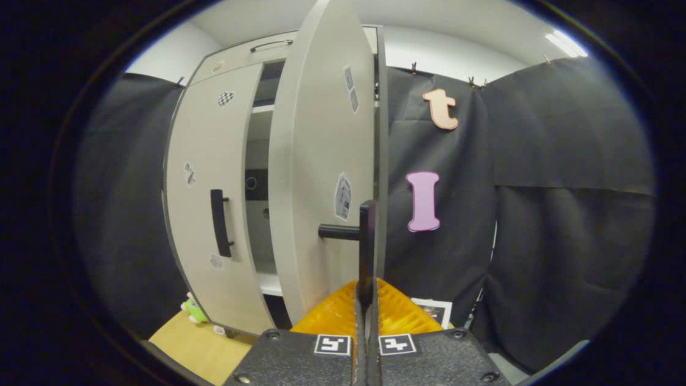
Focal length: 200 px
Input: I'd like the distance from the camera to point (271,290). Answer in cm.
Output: 38.3 centimeters.
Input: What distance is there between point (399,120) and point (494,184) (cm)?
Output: 64.2 centimeters.
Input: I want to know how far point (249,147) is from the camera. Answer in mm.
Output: 603 millimeters.
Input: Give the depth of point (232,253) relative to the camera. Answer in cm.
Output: 33.7 centimeters.
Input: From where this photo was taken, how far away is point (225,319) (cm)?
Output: 37.0 centimeters.
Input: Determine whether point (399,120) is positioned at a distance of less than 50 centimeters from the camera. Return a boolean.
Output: False
